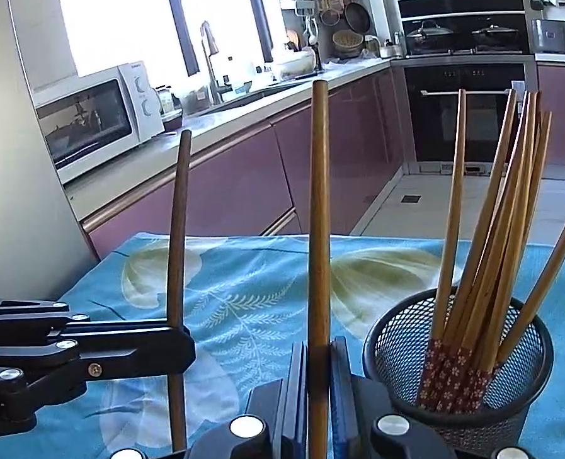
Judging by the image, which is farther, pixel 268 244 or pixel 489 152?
pixel 489 152

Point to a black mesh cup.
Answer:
(480, 429)

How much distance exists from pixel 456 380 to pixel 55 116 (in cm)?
98.4

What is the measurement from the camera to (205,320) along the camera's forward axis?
38.0 cm

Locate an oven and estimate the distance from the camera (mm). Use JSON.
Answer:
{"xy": [474, 106], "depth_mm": 2085}

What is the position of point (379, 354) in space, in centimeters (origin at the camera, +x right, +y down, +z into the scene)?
(4.6, 6.0, 17.4)

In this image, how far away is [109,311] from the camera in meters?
0.442

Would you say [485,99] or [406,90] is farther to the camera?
[406,90]

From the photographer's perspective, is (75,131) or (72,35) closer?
(75,131)

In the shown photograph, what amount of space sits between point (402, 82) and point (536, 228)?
1.238m

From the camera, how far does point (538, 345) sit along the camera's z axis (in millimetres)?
142

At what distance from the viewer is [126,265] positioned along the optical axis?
0.540 meters

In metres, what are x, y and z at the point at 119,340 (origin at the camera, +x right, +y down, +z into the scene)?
(-0.062, 0.040, 0.131)

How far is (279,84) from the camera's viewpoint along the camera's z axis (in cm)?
198.6

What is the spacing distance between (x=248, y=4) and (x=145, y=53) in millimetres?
999

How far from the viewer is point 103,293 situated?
49.1cm

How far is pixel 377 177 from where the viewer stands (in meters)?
2.150

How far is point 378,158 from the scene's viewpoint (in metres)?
2.170

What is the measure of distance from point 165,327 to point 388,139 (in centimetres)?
239.2
